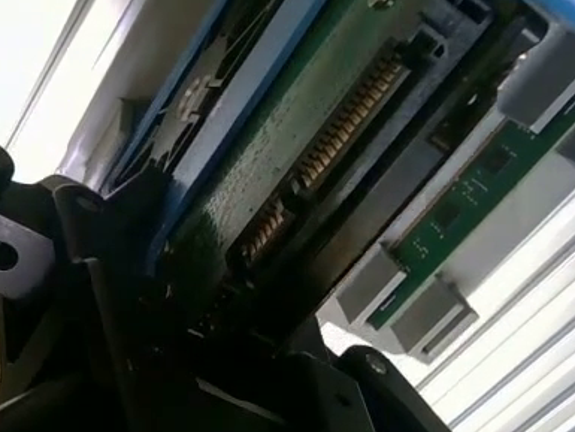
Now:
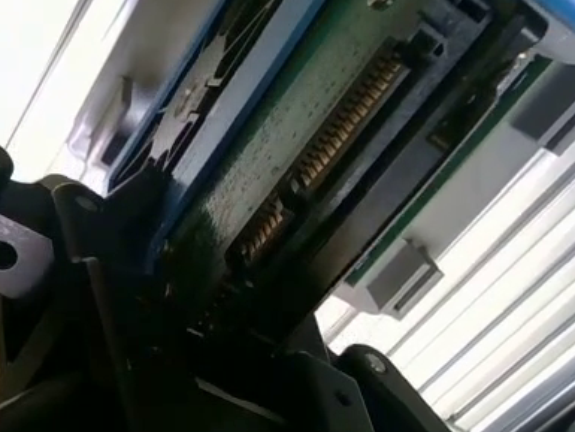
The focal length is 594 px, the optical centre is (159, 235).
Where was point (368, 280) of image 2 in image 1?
[394, 319]
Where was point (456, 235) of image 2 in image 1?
[490, 269]
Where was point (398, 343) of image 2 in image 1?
[423, 381]
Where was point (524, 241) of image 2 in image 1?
[564, 275]
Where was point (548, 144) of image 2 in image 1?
out of view
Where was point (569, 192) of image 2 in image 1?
out of view
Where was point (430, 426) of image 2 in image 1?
on the gripper
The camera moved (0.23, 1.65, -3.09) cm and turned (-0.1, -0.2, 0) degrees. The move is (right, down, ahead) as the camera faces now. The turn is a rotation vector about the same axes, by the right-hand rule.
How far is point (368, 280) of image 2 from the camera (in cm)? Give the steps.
Match in image 1: (394, 319)
Lens distortion: small
Corrected for the turn = (394, 319) rotated by (0.1, 0.2, 0) degrees = (396, 318)
Parallax in y = 318 - 280 = 38 px
Pixels from centre = 318 - 235 = 83 px
Depth = (focal length * move down - pixels from centre * move ahead) / parallax = (594 * 1.65 - 83 * (-3.09)) / 38 = (980.1 - (-256.47)) / 38 = 1236.57 / 38 = 32.5 cm
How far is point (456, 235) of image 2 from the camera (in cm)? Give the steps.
Match in image 1: (490, 269)
Lens distortion: small
Corrected for the turn = (490, 269) rotated by (0.1, 0.2, 0) degrees = (493, 268)
Parallax in x = 493 - 456 = 37 px
Pixels from centre = 493 - 159 = 334 px
Depth = (focal length * move right - pixels from centre * move ahead) / parallax = (594 * 0.23 - 334 * (-3.09)) / 37 = (136.62 - (-1032.06)) / 37 = 1168.68 / 37 = 31.6 cm
